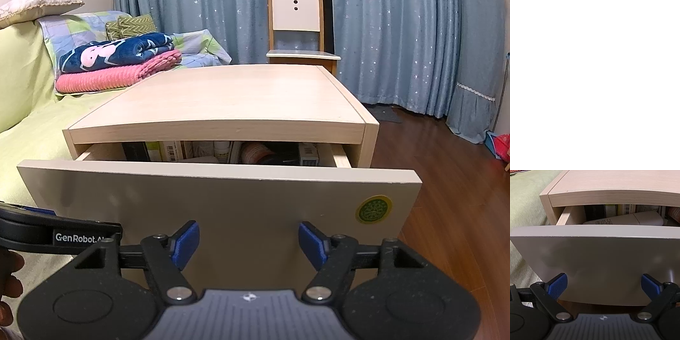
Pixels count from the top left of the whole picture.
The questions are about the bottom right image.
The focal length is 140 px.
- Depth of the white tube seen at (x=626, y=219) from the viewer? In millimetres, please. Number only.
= 240
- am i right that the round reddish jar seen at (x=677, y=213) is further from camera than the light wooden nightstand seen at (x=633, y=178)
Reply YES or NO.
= YES
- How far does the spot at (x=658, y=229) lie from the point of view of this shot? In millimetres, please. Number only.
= 103
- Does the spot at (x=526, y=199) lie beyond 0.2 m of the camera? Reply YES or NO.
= YES
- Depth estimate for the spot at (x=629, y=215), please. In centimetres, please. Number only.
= 24.5
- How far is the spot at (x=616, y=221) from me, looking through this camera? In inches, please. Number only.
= 9.6
